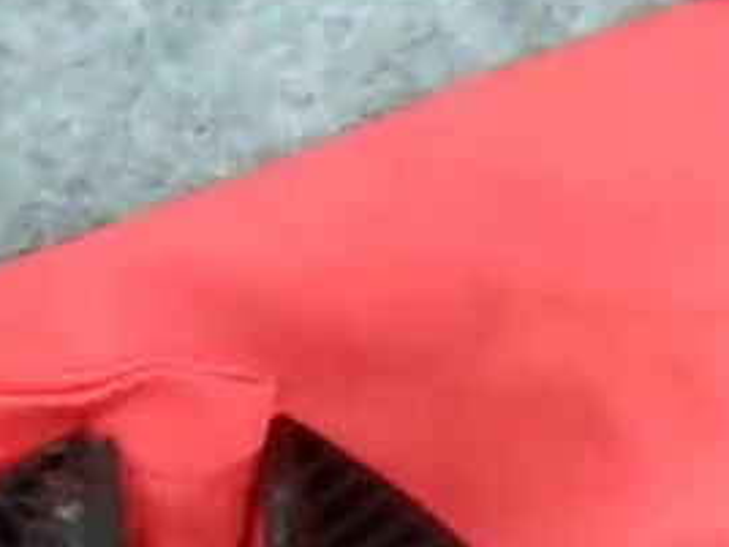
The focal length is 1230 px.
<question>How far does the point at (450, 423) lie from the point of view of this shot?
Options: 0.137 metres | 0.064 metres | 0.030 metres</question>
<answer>0.137 metres</answer>
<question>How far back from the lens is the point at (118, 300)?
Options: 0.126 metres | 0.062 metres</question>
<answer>0.126 metres</answer>
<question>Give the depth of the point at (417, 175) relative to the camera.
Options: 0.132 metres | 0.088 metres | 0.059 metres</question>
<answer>0.132 metres</answer>
